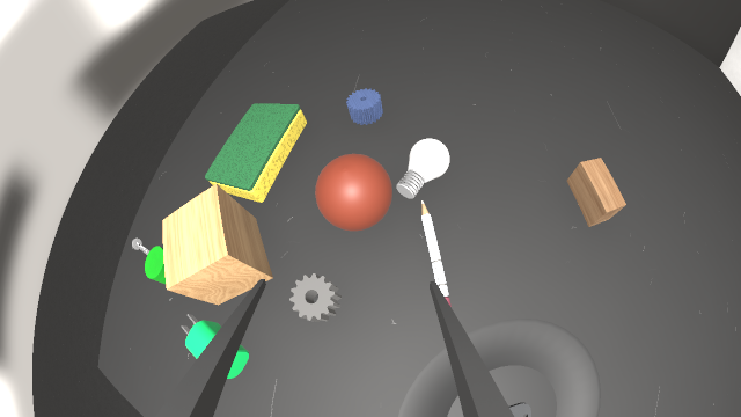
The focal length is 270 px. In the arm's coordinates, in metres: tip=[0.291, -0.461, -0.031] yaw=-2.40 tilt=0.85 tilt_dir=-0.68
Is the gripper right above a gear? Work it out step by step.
Gear: at (309, 295)
Where the gripper would land if it went straight down: (368, 302)
Error right in the picture ≈ -0.042 m
Error up in the picture ≈ 0.003 m
Picture right, in the arm's axes = (cos(yaw), sin(yaw)) = (cos(-2.40), sin(-2.40)) = (-0.737, -0.675)
Picture up, in the arm's axes = (-sin(yaw), cos(yaw)) = (0.675, -0.737)
Move = error right * picture right + error up * picture up = -0.042 * (-0.737, -0.675) + 0.003 * (0.675, -0.737) = (0.033, 0.026) m
New position = tip + move = (0.291, -0.461) + (0.033, 0.026) = (0.324, -0.435) m
Distance to move = sqrt(0.033^2 + 0.026^2) = 0.042 m
Lined up (within 0.02 m)? 0.042 >= 0.02, so no
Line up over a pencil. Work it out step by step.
Pencil: at (434, 251)
Where the gripper would land if it went straight down: (368, 302)
Error right in the picture ≈ 0.050 m
Error up in the picture ≈ 0.033 m
Picture right, in the arm's axes = (cos(yaw), sin(yaw)) = (cos(-2.40), sin(-2.40)) = (-0.737, -0.675)
Picture up, in the arm's axes = (-sin(yaw), cos(yaw)) = (0.675, -0.737)
Move = error right * picture right + error up * picture up = 0.050 * (-0.737, -0.675) + 0.033 * (0.675, -0.737) = (-0.015, -0.058) m
New position = tip + move = (0.291, -0.461) + (-0.015, -0.058) = (0.276, -0.519) m
Distance to move = sqrt((-0.015)^2 + (-0.058)^2) = 0.060 m
Lined up before moving (within 0.02 m)? 0.060 >= 0.02, so no
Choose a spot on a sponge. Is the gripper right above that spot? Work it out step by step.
Sponge: at (257, 151)
Where the gripper would land if it went straight down: (368, 302)
Error right in the picture ≈ -0.101 m
Error up in the picture ≈ 0.132 m
Picture right, in the arm's axes = (cos(yaw), sin(yaw)) = (cos(-2.40), sin(-2.40)) = (-0.737, -0.675)
Picture up, in the arm's axes = (-sin(yaw), cos(yaw)) = (0.675, -0.737)
Move = error right * picture right + error up * picture up = -0.101 * (-0.737, -0.675) + 0.132 * (0.675, -0.737) = (0.164, -0.029) m
New position = tip + move = (0.291, -0.461) + (0.164, -0.029) = (0.455, -0.490) m
Distance to move = sqrt(0.164^2 + (-0.029)^2) = 0.167 m
Lined up (within 0.02 m)? 0.167 >= 0.02, so no
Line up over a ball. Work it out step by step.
Ball: at (353, 192)
Where the gripper would land if it went straight down: (368, 302)
Error right in the picture ≈ -0.001 m
Error up in the picture ≈ 0.062 m
Picture right, in the arm's axes = (cos(yaw), sin(yaw)) = (cos(-2.40), sin(-2.40)) = (-0.737, -0.675)
Picture up, in the arm's axes = (-sin(yaw), cos(yaw)) = (0.675, -0.737)
Move = error right * picture right + error up * picture up = -0.001 * (-0.737, -0.675) + 0.062 * (0.675, -0.737) = (0.043, -0.045) m
New position = tip + move = (0.291, -0.461) + (0.043, -0.045) = (0.334, -0.506) m
Distance to move = sqrt(0.043^2 + (-0.045)^2) = 0.062 m
Lined up before moving (within 0.02 m)? 0.062 >= 0.02, so no
